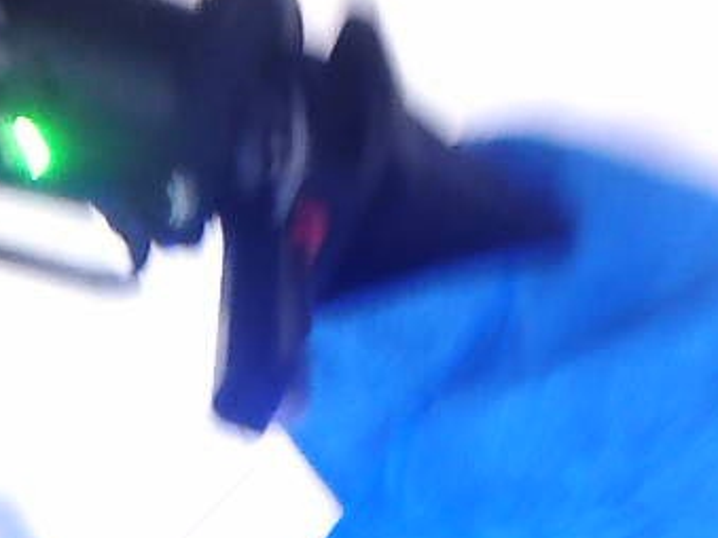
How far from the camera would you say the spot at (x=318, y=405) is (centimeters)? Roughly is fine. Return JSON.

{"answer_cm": 32}

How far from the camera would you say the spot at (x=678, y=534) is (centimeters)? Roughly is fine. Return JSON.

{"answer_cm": 26}

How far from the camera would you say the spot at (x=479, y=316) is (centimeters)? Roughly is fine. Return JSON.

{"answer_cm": 30}

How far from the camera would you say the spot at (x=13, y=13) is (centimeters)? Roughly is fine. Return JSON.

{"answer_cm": 20}

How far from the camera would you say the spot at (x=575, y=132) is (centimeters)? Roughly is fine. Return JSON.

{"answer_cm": 29}

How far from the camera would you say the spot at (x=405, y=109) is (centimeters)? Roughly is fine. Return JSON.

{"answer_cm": 24}

